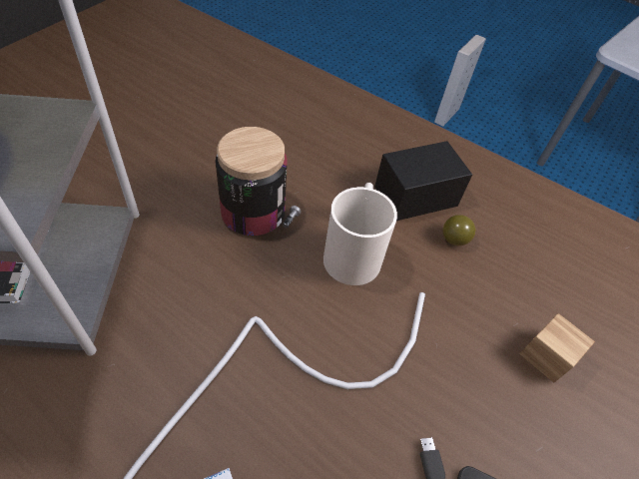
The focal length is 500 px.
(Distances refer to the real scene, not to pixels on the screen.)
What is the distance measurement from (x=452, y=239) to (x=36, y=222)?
464 mm

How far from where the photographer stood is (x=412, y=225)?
66.9cm

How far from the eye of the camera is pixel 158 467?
1.509 ft

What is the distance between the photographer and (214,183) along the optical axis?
68.5cm

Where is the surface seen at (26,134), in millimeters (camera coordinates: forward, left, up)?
(459, 278, 100)

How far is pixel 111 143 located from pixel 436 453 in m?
0.465

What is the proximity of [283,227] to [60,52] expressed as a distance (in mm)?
542

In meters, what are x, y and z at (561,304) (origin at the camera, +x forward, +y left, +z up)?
(0.612, -0.291, -0.079)

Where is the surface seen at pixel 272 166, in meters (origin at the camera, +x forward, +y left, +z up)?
(0.551, 0.053, 0.082)

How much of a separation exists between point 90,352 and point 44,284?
0.135 metres

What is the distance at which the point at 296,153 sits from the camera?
735 millimetres

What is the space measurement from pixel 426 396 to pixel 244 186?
30.1 centimetres

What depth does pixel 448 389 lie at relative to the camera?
0.534 metres

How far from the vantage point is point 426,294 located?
1.981 ft

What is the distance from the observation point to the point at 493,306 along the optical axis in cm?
60.2

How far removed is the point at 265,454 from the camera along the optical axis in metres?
0.476

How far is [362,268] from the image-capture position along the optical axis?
0.575 meters

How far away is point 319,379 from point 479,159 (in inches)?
17.01
